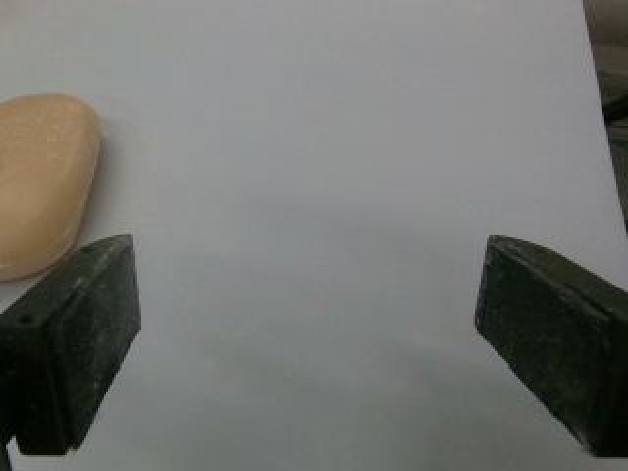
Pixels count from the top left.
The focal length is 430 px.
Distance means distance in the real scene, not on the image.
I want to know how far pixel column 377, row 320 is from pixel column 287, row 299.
Roughly 1.1 in.
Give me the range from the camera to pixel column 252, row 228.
Somewhere near 5.9 in.
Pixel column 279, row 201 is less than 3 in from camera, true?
nope
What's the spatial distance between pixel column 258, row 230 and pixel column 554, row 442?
My estimate is 4.0 in.
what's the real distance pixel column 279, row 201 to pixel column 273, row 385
Best guess: 2.7 in.
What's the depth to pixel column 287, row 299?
It's roughly 5.2 in from the lens.
